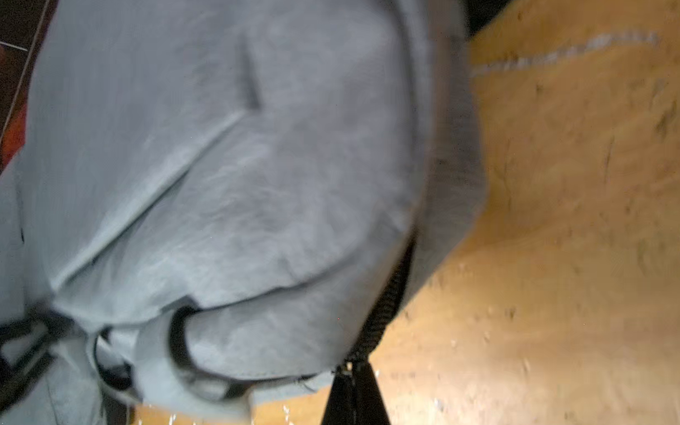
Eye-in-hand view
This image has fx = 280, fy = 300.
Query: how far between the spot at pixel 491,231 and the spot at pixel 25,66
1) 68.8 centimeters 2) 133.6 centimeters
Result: 1
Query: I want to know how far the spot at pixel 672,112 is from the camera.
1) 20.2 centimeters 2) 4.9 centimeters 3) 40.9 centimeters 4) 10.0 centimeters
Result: 4
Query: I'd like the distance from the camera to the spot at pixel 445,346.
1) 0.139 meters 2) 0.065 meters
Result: 1
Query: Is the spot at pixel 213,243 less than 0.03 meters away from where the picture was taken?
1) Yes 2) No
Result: 2
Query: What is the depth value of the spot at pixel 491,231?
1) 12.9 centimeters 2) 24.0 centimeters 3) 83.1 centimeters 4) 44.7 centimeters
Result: 1
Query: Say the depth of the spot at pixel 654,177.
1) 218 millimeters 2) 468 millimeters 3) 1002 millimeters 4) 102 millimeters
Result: 4
